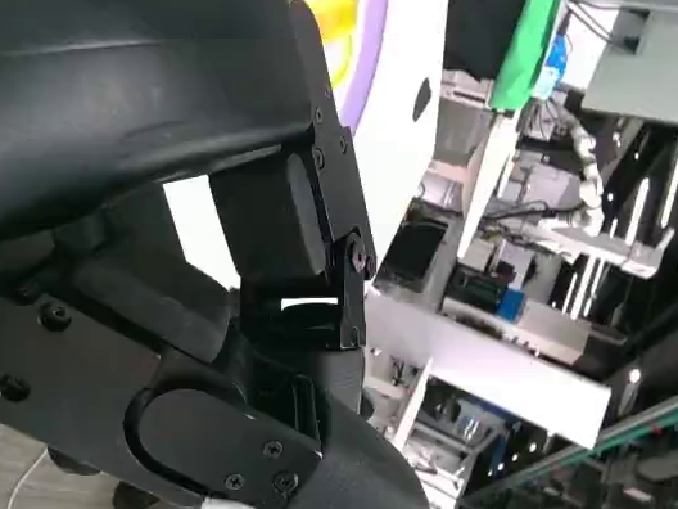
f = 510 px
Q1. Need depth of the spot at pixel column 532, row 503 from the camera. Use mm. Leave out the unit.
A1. 4651

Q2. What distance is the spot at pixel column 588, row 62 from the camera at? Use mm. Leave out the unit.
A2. 1670

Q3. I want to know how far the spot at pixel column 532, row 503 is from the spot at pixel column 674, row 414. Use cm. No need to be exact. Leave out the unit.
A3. 190

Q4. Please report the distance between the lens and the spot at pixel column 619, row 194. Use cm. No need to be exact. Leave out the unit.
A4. 508

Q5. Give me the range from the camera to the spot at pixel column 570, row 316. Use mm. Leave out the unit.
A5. 5006

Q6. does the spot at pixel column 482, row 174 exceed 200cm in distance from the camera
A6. No

